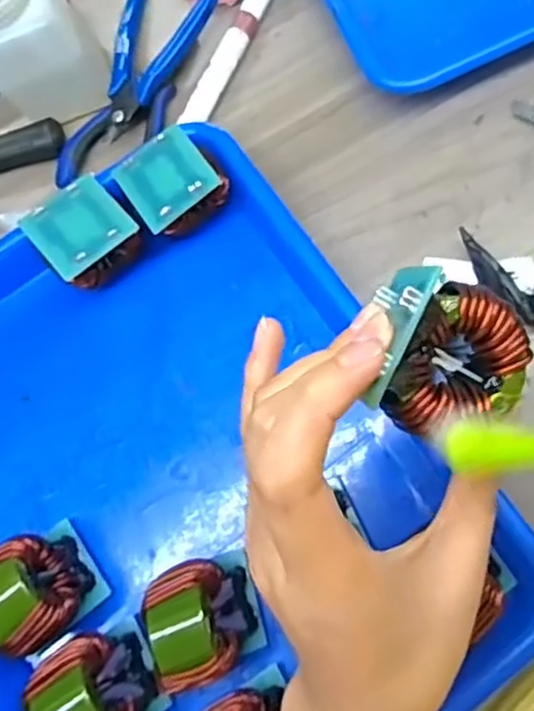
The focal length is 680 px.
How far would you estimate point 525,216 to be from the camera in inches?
14.39

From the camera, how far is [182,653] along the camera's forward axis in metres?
0.329

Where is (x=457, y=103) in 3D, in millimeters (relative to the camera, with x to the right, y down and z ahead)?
(119, -158, 392)

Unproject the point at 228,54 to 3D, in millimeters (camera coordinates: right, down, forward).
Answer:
(-23, -194, 424)

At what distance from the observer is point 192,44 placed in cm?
43.6

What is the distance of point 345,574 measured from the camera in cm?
17.8

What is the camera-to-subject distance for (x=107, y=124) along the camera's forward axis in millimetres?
430

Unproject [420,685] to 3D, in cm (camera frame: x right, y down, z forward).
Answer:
(4.7, 9.2, 20.8)

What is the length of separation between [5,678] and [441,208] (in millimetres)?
318

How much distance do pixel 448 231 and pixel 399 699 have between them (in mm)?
249

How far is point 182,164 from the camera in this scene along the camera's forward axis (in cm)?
37.3

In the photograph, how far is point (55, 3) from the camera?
1.284ft

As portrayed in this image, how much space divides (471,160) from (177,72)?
0.198 m

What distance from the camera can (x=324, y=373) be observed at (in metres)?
0.165

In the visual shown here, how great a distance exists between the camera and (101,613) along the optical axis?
15.03 inches
